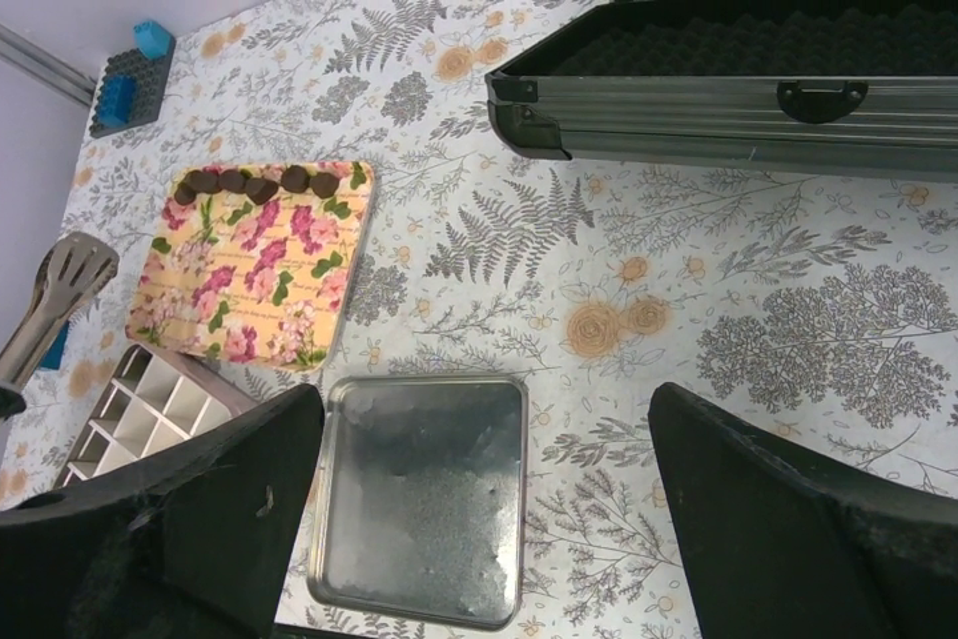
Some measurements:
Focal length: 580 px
Q: If the gripper moves 300 millimeters in the direction it points, is it still short of the black case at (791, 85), or not?
A: No
Q: Estimate the left/right move needed to align the gripper with the silver metal tin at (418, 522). Reply in plain English.
A: Centering the tool tip on the silver metal tin calls for a sideways translation of 55 millimeters to the left.
Q: Estimate the left/right move needed to align the gripper with the black case. Reply in plain English.
A: The side offset from the fingertips to the black case works out to 132 millimeters to the right.
Q: I need the approach-axis distance from the fingertips to the silver metal tin. Reply in plain English.
A: Along the tool axis, the silver metal tin sits beyond the tool tip by 92 millimeters.
